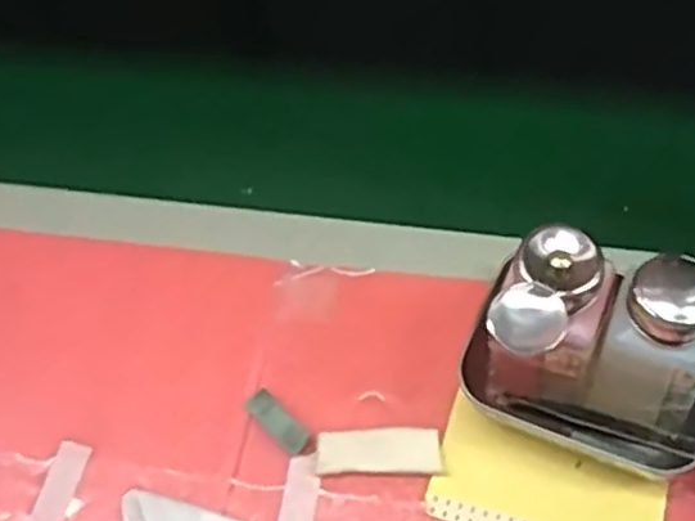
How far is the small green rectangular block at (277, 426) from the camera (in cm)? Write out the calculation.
Opposite edges: (251, 396), (304, 449)
Real size ≈ 4.2 cm
Apparent size = √((304 - 251)² + (449 - 396)²) = 75 px
Focal length ≈ 830 px
Depth = focal length × real size / apparent size = 830 × 4.2 / 75 = 46.5 cm
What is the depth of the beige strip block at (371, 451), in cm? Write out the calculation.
Opposite edges: (315, 451), (441, 450)
Real size ≈ 7.0 cm
Apparent size = √((441 - 315)² + (451 - 450)²) = 126 px
Depth = focal length × real size / apparent size = 830 × 7.0 / 126 = 46.1 cm
